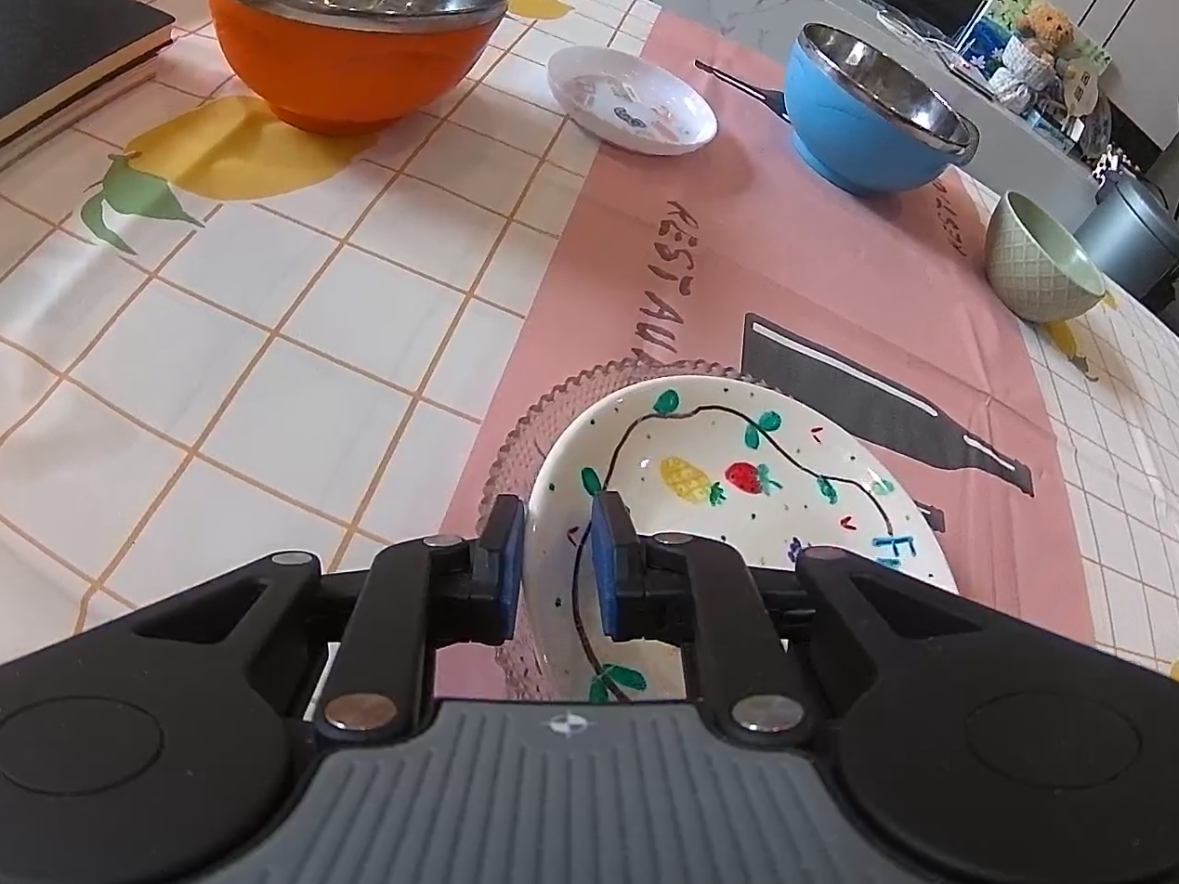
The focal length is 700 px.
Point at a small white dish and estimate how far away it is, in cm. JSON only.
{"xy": [633, 97], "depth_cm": 36.4}
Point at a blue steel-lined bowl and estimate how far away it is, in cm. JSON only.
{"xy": [874, 115], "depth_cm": 33.0}
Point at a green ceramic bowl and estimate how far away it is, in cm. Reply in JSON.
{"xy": [1037, 268], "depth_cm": 34.2}
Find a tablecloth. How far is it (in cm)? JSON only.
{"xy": [238, 329], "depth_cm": 19.2}
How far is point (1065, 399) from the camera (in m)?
0.343
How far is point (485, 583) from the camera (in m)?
0.098
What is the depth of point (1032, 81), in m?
1.283
